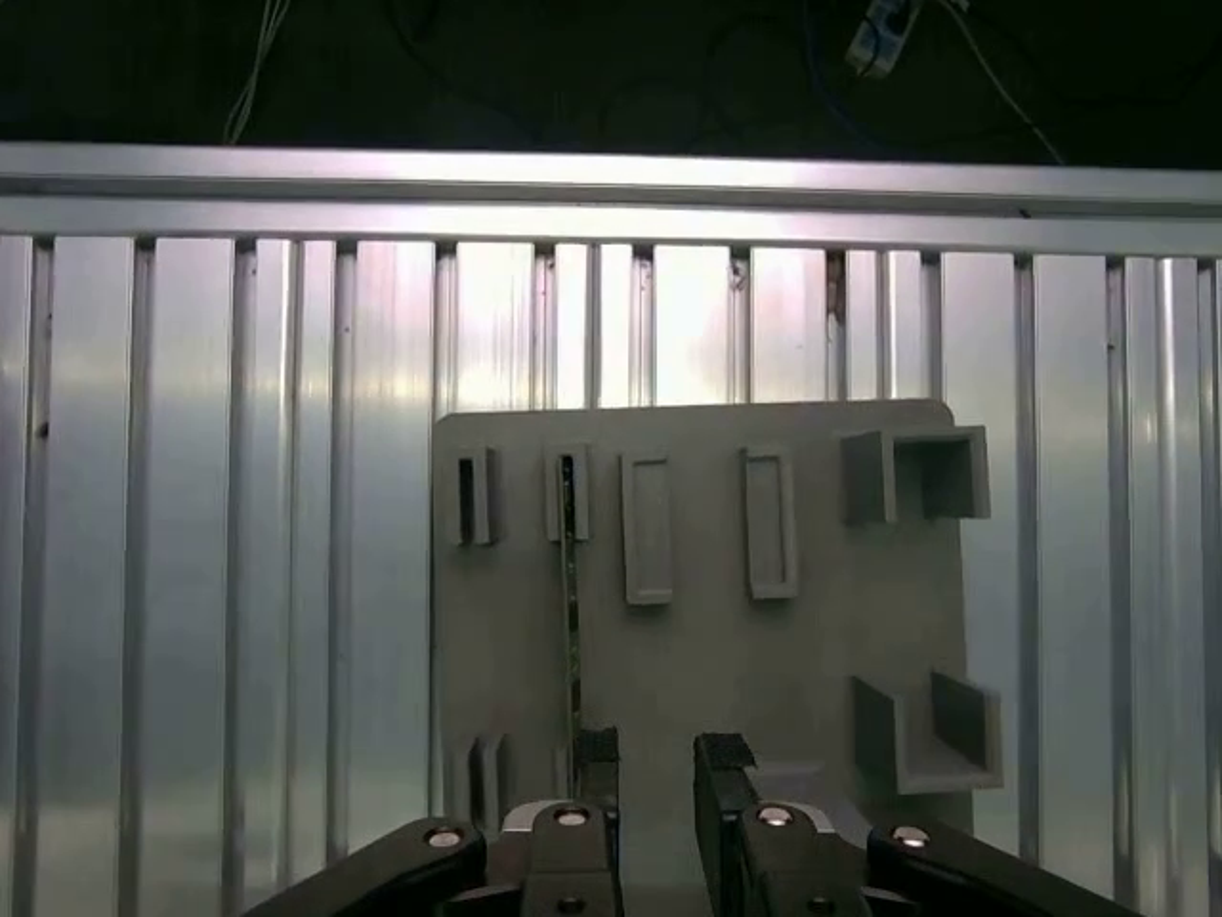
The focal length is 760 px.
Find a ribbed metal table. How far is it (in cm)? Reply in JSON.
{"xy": [193, 575], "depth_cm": 29.4}
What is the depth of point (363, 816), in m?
0.294
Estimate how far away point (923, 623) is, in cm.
29.7
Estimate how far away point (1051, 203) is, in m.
0.315
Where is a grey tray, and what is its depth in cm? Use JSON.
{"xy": [802, 669], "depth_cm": 29.4}
